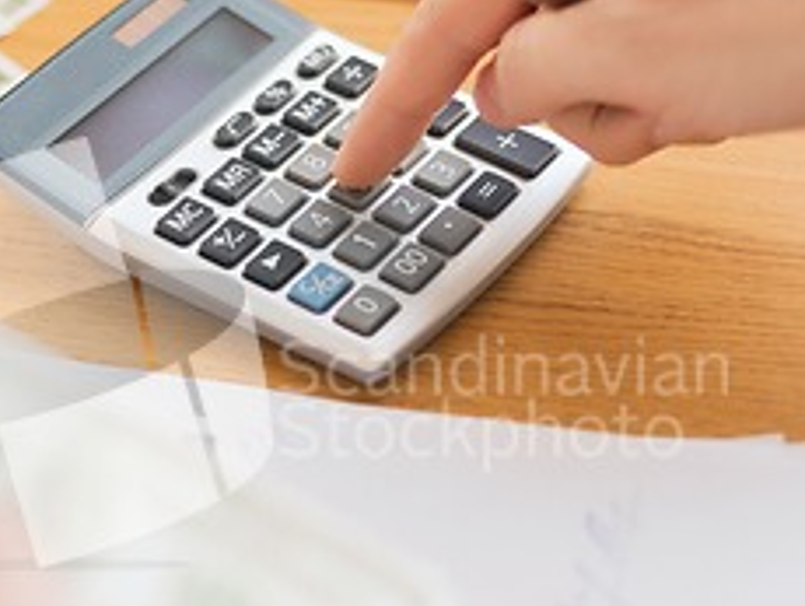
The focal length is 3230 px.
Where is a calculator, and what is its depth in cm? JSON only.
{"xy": [257, 173], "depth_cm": 80.3}
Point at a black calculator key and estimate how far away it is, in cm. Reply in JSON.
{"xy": [509, 148], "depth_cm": 80.8}
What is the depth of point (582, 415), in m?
0.758
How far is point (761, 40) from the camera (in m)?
0.758
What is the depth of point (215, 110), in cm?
82.0
